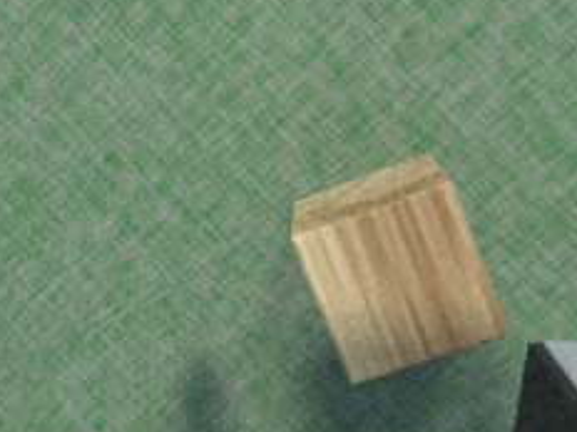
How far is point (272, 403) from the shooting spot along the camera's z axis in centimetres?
27.1

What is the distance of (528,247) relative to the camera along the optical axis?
0.25m

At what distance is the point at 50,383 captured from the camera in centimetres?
27.3

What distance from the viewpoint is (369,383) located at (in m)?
0.27

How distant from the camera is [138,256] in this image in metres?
0.26

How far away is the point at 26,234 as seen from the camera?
0.26 meters

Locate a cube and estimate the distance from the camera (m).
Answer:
(396,269), 0.210 m

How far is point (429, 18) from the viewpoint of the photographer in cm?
23.7
